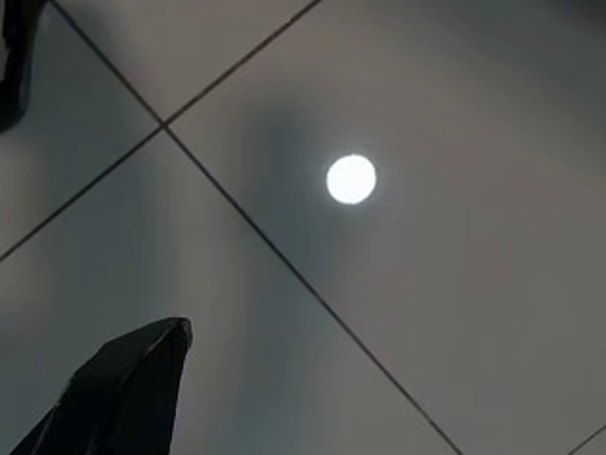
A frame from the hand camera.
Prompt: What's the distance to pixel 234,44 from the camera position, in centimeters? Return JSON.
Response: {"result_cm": 63.3}

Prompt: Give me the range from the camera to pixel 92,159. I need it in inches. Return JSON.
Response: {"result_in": 25.5}

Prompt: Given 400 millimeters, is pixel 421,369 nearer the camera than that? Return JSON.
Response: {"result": false}

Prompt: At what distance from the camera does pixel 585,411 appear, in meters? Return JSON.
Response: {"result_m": 0.831}

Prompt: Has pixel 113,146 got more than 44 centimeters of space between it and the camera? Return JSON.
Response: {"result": true}

